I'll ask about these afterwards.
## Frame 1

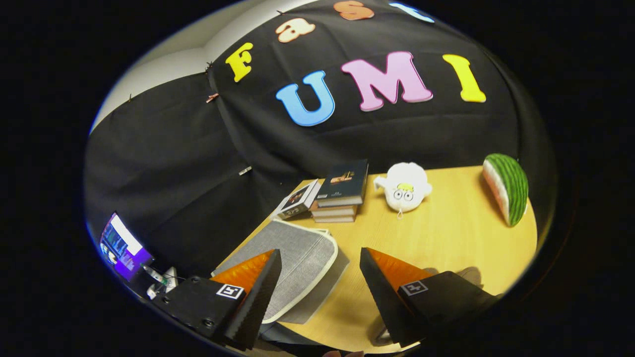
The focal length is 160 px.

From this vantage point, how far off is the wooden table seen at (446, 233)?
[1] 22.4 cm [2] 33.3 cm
[2]
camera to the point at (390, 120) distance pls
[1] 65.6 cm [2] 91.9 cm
[1]
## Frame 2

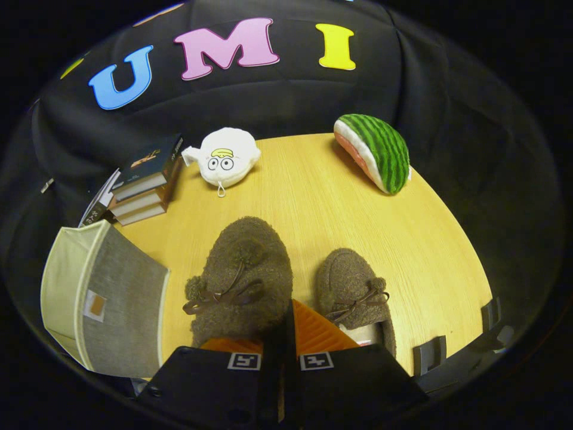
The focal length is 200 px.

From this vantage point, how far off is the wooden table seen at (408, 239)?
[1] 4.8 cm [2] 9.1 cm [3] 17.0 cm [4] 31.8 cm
[4]
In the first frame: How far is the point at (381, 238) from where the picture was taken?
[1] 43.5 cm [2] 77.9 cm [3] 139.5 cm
[1]
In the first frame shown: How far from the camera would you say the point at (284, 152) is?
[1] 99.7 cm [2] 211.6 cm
[1]
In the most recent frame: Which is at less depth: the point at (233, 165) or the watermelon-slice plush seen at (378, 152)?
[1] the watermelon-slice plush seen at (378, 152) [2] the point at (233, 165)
[1]
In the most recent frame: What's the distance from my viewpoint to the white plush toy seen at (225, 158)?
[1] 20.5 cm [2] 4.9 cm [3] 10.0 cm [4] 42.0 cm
[4]
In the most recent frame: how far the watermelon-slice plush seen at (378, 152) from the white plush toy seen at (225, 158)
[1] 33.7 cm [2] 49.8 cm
[1]
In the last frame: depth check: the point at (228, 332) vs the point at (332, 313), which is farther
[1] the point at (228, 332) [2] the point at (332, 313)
[2]
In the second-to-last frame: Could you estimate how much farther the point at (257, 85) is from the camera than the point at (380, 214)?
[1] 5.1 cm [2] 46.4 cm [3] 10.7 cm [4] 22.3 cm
[4]
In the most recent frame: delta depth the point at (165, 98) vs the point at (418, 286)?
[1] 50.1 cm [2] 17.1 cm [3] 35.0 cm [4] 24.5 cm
[4]
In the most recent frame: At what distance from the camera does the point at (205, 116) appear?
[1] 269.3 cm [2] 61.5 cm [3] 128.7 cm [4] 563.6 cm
[2]
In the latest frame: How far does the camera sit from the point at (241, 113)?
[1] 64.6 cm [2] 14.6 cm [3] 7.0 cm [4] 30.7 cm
[1]
